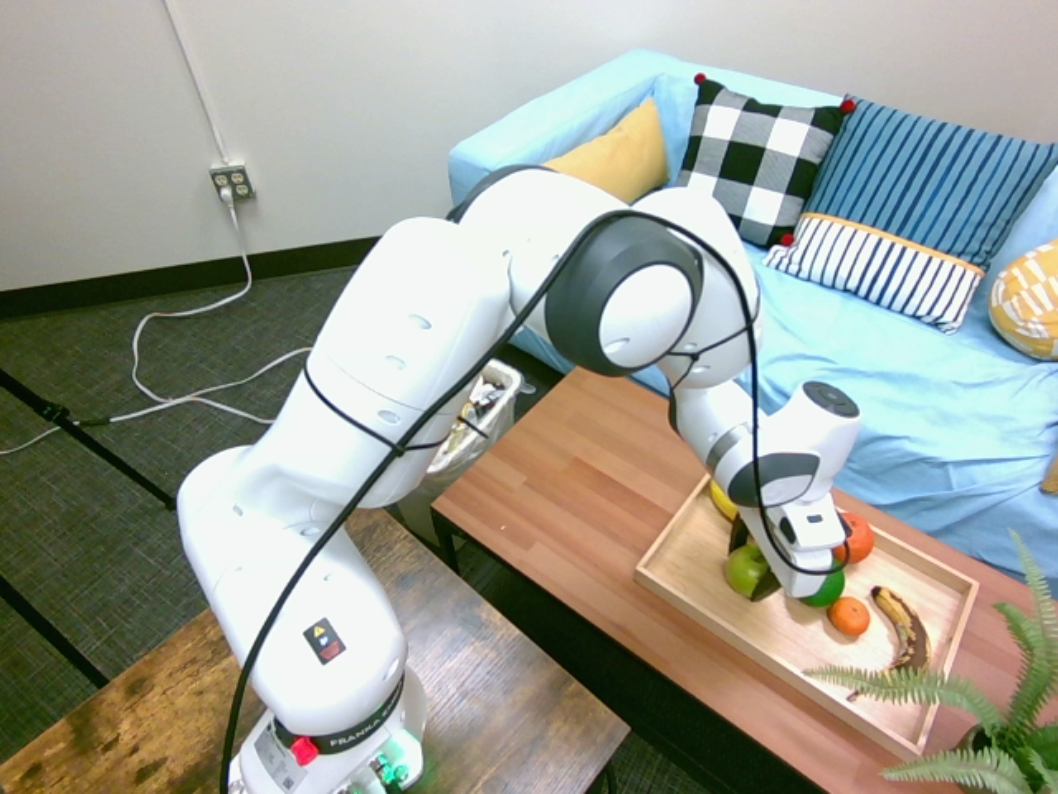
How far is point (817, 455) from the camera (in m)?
0.718
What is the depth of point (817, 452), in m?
0.719
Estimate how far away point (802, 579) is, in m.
0.786
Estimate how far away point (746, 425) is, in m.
0.729
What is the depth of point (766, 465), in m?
0.697
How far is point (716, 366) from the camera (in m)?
0.550
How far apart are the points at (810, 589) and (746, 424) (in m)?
0.238
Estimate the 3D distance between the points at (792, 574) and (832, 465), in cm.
15.5
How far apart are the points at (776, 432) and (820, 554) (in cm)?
18.2
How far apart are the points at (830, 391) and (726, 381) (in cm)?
23.5
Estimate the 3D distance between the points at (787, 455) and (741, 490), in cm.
6.1
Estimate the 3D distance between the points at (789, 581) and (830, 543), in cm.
8.0
